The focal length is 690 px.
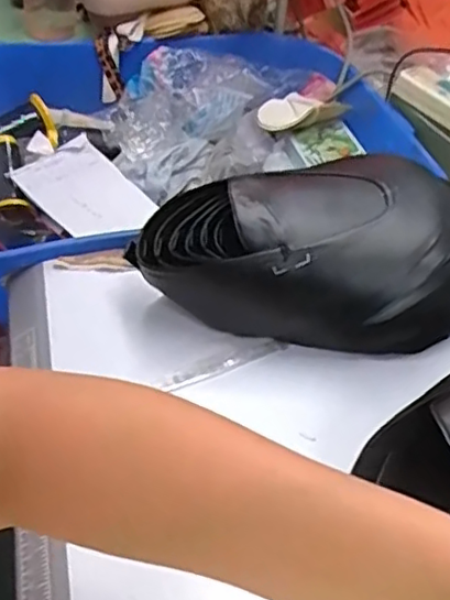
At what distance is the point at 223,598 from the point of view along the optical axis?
0.45 meters

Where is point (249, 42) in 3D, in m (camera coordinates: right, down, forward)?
(0.036, -0.385, 1.033)

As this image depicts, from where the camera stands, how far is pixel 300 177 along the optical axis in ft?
1.91

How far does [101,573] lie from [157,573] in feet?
0.12

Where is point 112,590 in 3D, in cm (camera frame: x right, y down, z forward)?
(-7.1, 18.3, 43.4)

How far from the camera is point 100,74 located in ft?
3.31

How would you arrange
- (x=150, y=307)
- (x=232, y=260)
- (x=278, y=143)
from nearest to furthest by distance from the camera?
(x=232, y=260)
(x=150, y=307)
(x=278, y=143)

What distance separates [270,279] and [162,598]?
24.2cm

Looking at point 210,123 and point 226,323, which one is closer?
point 226,323

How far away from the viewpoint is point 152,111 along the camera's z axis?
97.3 cm

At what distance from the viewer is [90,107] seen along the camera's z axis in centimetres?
102.5

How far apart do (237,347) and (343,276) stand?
11.0 cm

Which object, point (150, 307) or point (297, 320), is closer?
point (297, 320)

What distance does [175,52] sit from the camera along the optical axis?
3.177ft

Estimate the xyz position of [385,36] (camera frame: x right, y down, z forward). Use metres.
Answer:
(0.239, -0.391, 1.035)

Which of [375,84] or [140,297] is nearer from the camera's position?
[140,297]

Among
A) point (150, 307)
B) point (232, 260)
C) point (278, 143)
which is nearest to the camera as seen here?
point (232, 260)

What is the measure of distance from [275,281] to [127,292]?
162 mm

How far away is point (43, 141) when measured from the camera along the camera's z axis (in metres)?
0.95

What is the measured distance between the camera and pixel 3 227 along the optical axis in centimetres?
88.9

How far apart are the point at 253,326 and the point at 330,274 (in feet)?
0.24

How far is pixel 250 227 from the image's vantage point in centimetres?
54.8

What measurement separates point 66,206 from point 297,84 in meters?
0.40
